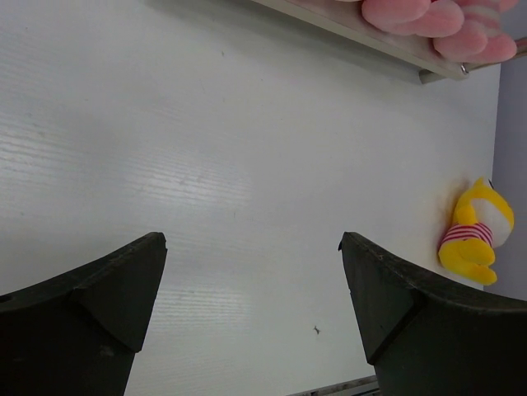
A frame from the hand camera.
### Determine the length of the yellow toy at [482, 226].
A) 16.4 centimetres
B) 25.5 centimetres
A

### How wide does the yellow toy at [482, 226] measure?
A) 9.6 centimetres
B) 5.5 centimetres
A

